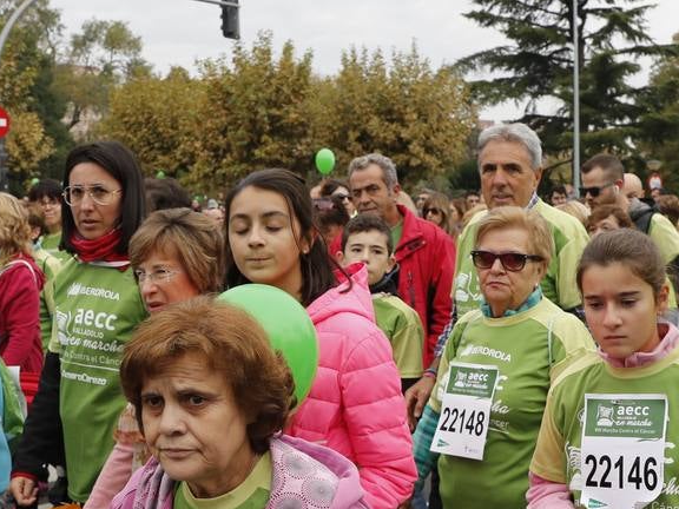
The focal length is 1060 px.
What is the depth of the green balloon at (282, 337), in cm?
238.9
